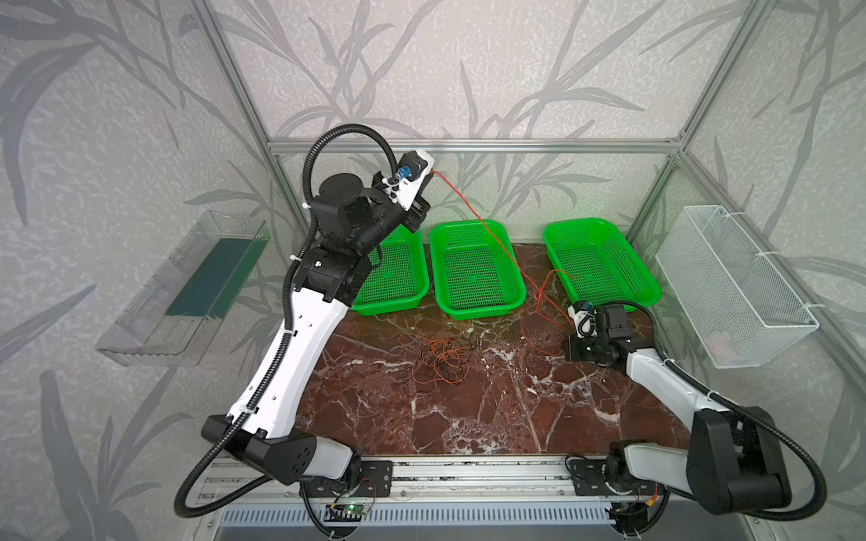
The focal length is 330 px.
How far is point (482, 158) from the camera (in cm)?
103.2
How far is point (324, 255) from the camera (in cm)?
46.2
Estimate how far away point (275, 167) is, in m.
0.992
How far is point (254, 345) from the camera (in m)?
0.939
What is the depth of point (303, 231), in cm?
118.1
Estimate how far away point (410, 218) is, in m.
0.548
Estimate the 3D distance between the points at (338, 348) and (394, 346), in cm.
16.2
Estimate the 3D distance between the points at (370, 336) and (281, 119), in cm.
66.1
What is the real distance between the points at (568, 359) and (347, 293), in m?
0.570
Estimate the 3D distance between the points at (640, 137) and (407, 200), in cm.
80.8
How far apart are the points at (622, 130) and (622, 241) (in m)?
0.358
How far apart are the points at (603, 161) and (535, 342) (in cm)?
60.2
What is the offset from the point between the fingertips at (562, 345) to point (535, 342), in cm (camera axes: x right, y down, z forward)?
-5.7, 0.9, 7.4
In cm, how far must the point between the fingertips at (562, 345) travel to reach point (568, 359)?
10.6
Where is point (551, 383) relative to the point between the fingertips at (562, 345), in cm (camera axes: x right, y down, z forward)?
-3.0, 10.3, -0.2
